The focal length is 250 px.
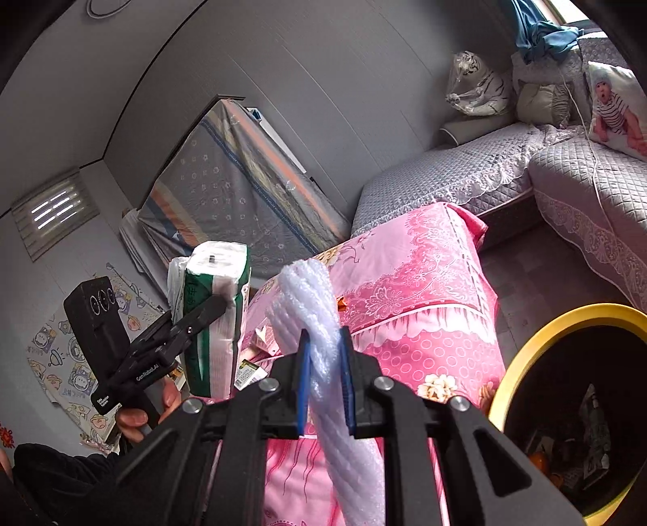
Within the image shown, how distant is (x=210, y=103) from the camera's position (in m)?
1.27

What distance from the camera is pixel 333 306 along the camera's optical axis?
0.12 meters

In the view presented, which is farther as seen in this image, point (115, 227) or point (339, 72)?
point (115, 227)

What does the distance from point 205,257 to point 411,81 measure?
199.9cm

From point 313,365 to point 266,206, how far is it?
1.65m

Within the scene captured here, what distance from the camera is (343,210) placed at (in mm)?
2086

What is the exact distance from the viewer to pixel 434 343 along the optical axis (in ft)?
0.94

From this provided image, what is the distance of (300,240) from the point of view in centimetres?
172.3

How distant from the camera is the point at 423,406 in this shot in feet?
0.22

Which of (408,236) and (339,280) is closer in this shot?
(408,236)

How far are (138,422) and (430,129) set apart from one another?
2.13m

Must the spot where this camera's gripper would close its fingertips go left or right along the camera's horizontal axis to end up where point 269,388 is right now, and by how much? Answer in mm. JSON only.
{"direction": "left", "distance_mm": 19}

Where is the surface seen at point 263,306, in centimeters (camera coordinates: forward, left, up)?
(77.3, 19.0, -9.9)

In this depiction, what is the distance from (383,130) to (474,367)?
187.8 centimetres

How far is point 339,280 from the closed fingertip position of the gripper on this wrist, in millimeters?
473

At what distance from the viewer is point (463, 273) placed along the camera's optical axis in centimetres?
38.7

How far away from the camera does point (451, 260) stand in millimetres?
410

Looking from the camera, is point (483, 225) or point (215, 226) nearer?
point (483, 225)

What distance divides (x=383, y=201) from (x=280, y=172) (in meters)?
0.70

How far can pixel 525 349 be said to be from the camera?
21.3 cm

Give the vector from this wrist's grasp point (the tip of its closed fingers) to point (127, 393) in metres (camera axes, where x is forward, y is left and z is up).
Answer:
(0.005, 0.156, -0.057)

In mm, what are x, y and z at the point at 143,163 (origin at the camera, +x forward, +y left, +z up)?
(2064, 2039, 1272)

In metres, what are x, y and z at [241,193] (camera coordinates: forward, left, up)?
(1.602, 0.569, 0.574)

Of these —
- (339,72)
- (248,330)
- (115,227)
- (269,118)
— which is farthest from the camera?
(115,227)

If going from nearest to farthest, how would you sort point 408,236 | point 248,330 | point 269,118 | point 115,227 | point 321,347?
point 321,347, point 408,236, point 248,330, point 269,118, point 115,227

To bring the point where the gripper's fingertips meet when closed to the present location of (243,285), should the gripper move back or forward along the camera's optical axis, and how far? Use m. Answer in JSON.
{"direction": "forward", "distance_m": 0.076}

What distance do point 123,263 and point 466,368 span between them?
3.00 meters
